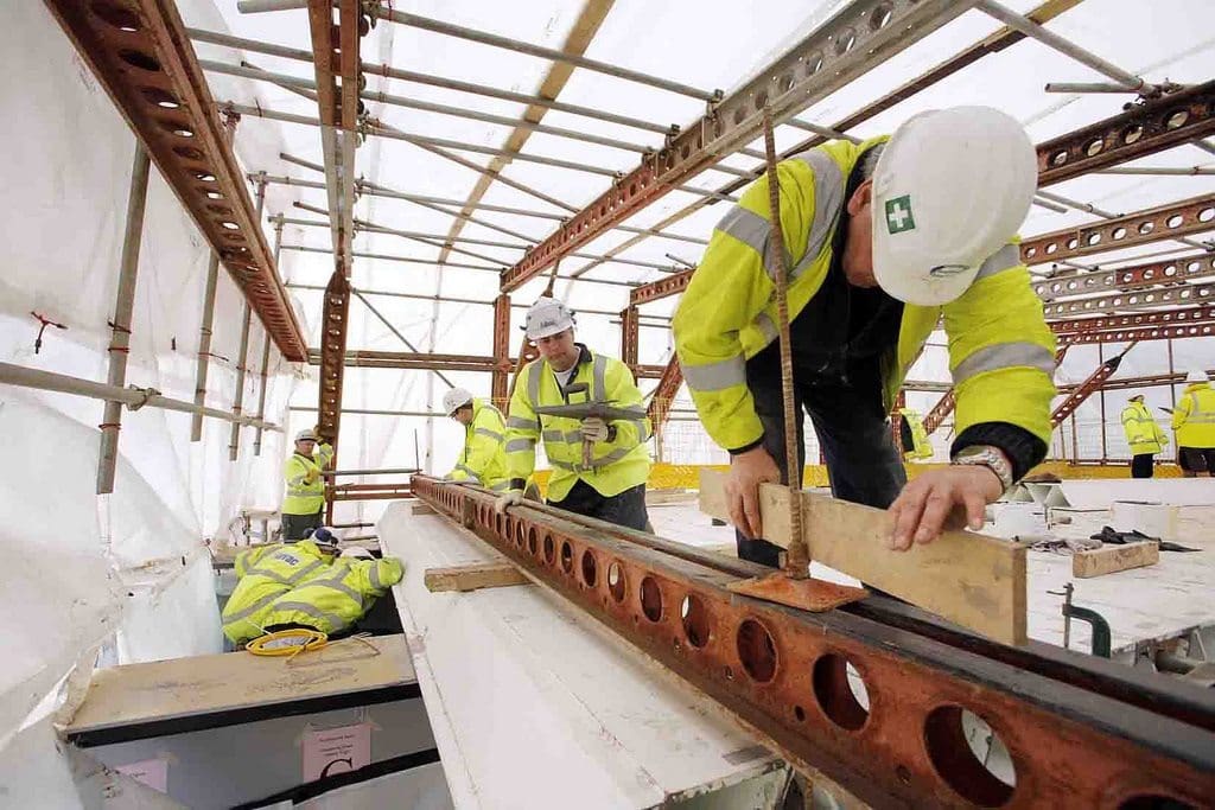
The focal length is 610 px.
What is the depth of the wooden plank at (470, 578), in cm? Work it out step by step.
Edges: (424, 586), (525, 576)
Actual span ≈ 36.7 cm
Span in pixels = √((525 - 424)² + (586 - 576)²) = 101 px
Distance from the camera = focal length × actual span / span in pixels = 610 × 36.7 / 101 = 221.7 cm
